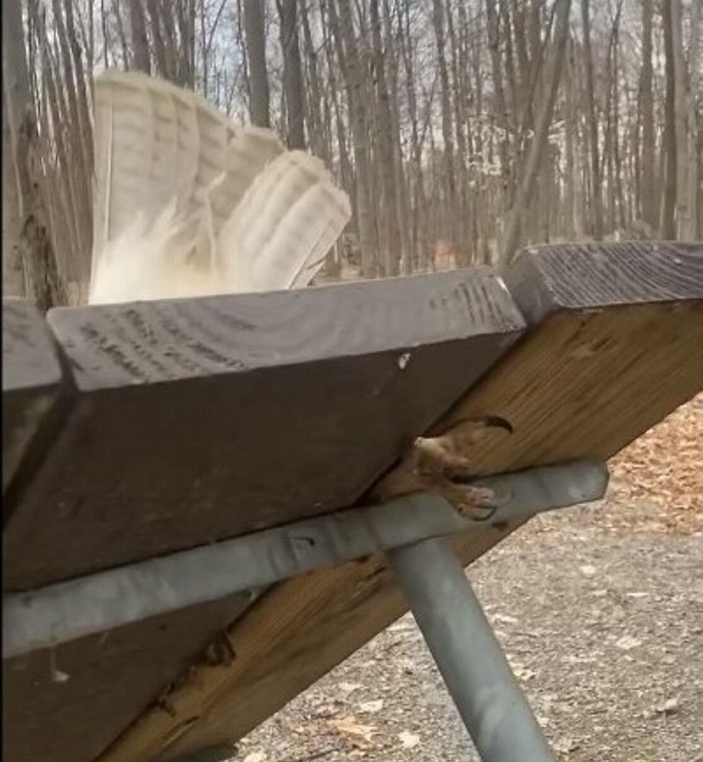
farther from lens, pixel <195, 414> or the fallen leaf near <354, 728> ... fallen leaf near <354, 728>
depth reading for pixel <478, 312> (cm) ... 139
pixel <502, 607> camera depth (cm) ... 443
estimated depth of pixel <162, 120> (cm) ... 176
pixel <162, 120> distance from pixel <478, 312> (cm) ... 48
